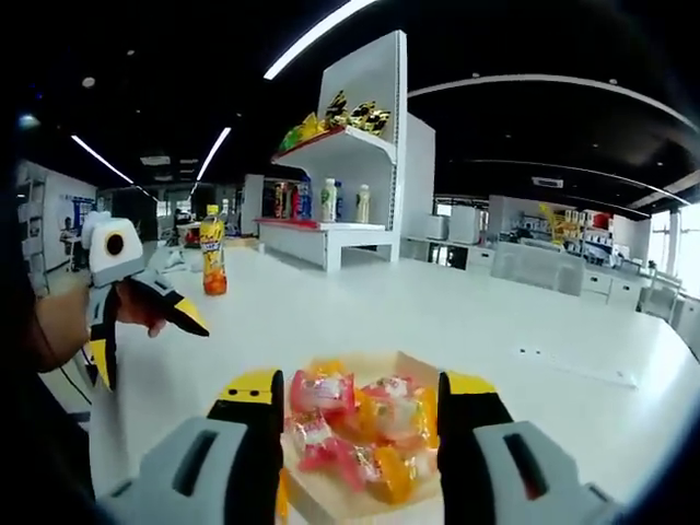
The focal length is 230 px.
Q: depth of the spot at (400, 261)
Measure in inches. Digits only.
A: 42.0
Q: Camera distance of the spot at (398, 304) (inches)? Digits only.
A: 20.6
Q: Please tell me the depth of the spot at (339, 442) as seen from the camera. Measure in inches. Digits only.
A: 5.4
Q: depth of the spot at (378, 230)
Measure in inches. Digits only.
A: 36.6
